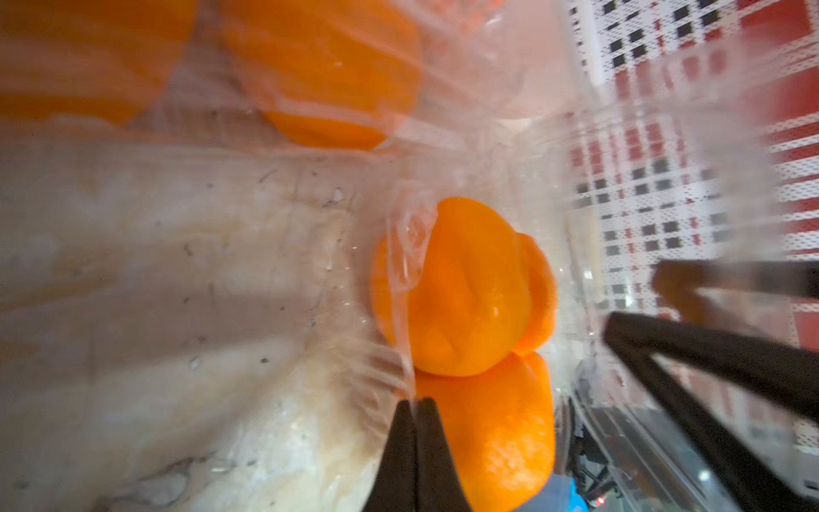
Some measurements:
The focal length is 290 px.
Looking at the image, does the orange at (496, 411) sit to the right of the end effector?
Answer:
Yes.
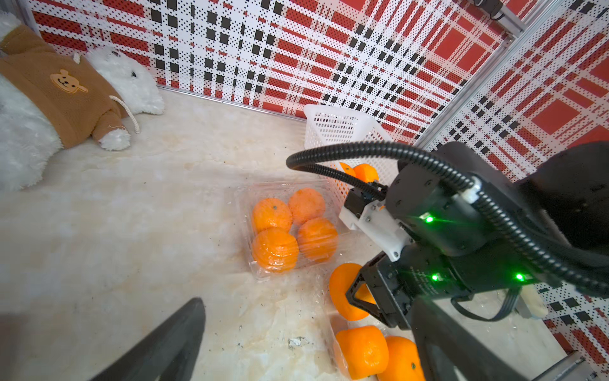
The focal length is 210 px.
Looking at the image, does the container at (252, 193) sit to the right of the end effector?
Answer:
No.
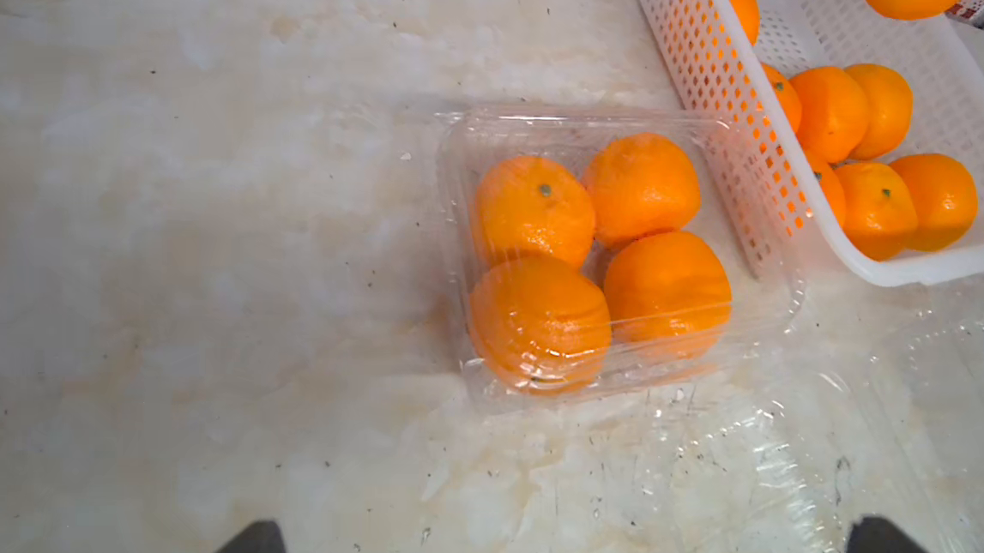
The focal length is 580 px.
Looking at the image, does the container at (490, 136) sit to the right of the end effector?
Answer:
No.
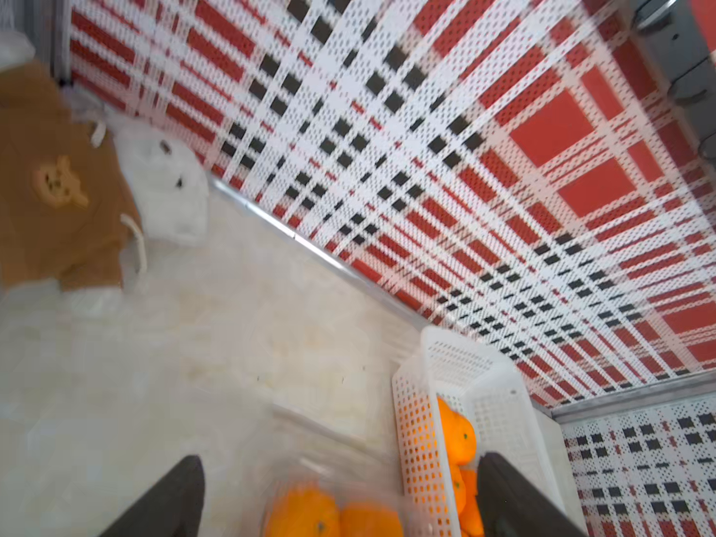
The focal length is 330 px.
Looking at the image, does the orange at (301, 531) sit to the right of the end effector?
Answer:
No.
